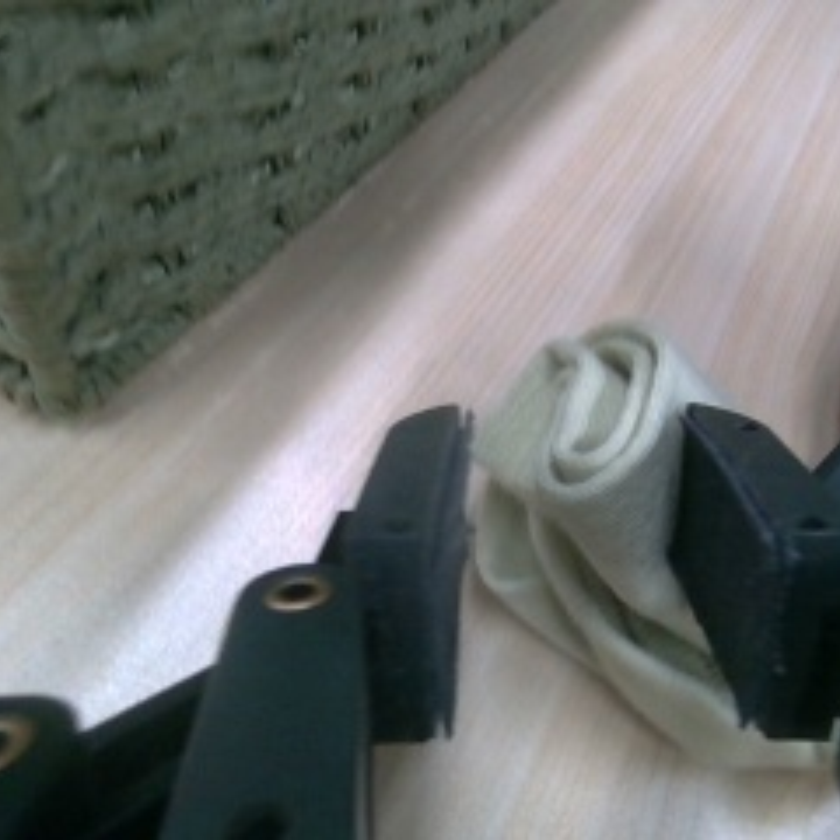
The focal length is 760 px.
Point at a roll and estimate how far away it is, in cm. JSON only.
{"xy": [600, 421], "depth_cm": 9.9}
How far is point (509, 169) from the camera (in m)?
0.196
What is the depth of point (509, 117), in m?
0.208
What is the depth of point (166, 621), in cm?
11.6
